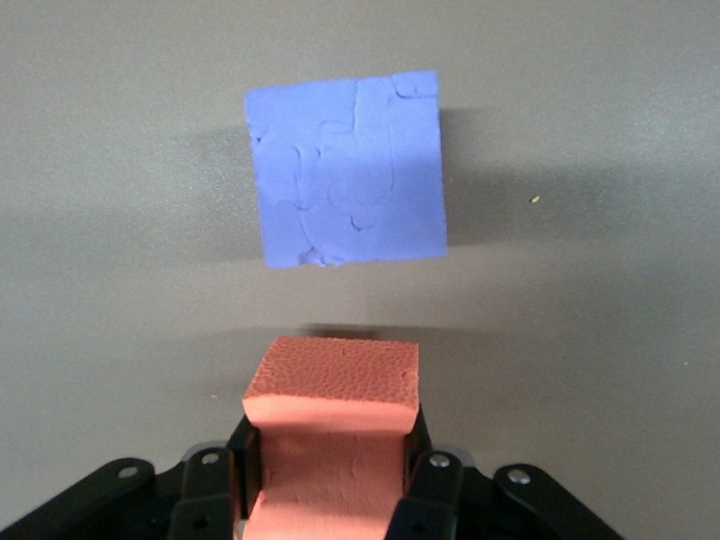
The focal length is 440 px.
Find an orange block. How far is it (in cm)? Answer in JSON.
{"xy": [331, 404], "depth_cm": 13.1}
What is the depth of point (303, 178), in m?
0.139
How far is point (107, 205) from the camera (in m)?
0.204
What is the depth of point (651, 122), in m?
0.187
